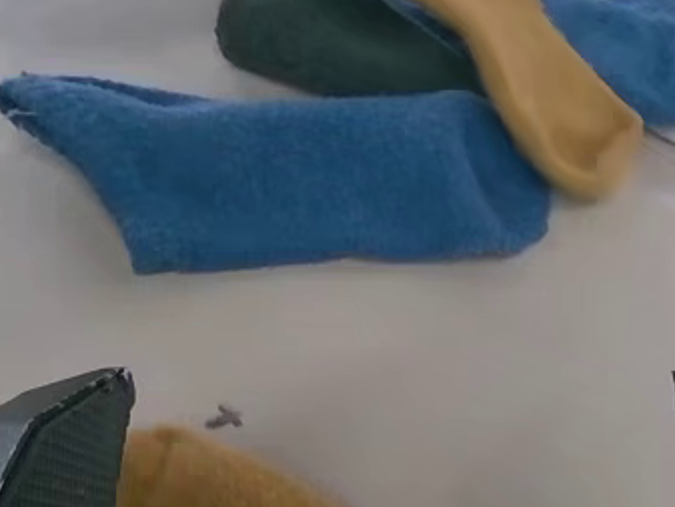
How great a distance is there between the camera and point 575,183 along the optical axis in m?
0.263

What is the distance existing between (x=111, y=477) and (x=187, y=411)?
0.313 ft

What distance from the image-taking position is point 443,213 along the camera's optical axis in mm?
243

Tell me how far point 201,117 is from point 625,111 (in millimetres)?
151

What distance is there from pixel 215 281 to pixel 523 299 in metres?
0.092

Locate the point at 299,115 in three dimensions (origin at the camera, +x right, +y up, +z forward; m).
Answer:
(-0.012, 0.042, 0.248)

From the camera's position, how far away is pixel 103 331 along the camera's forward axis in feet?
0.652

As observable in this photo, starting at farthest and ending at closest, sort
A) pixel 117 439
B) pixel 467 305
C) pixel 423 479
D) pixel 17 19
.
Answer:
pixel 17 19
pixel 467 305
pixel 423 479
pixel 117 439

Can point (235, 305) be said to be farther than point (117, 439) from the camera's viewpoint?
Yes

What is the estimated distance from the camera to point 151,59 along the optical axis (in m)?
0.290

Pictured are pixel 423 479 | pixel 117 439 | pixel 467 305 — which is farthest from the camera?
pixel 467 305

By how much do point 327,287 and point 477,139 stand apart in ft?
0.242

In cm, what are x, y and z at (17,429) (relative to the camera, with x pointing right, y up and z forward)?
(-3.0, -1.7, 7.2)

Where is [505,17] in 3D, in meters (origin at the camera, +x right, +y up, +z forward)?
(0.057, 0.080, 0.276)

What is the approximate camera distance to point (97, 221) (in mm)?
227

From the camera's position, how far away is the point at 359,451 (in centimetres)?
18.6

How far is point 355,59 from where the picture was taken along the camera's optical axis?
0.954ft

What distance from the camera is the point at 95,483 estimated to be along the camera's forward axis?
3.36 inches

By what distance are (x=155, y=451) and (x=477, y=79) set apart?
192 mm

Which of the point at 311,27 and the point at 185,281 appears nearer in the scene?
the point at 185,281

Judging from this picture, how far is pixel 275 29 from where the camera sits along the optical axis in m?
0.282

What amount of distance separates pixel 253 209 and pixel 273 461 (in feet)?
0.263

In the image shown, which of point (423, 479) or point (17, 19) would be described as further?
point (17, 19)
